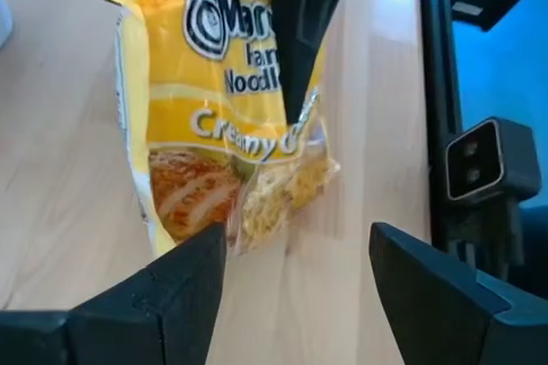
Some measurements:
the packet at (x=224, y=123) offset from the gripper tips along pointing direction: 3.2 cm
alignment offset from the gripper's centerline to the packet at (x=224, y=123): 2.4 cm left; 2.7 cm up
